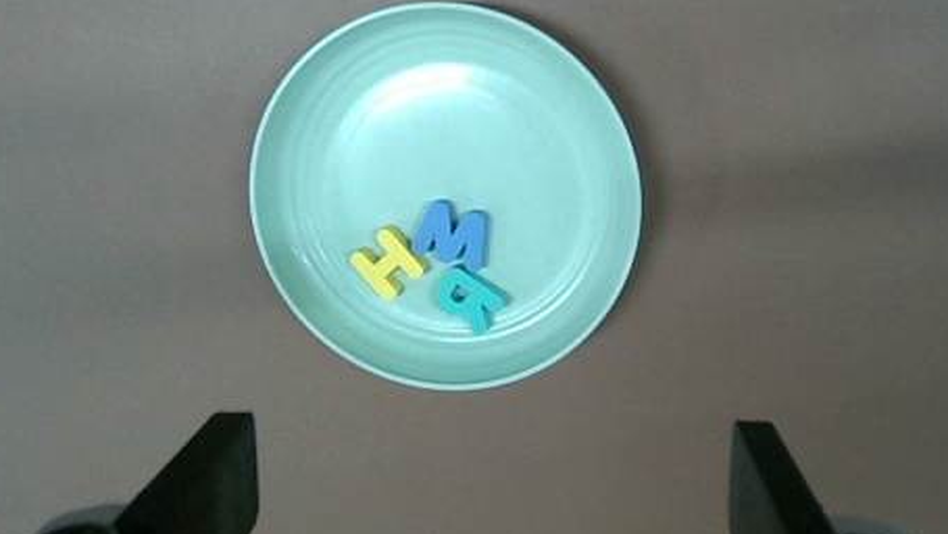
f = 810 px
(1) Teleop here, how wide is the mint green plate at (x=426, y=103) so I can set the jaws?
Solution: That'd be about 199mm.
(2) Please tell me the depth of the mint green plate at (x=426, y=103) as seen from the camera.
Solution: About 419mm from the camera.
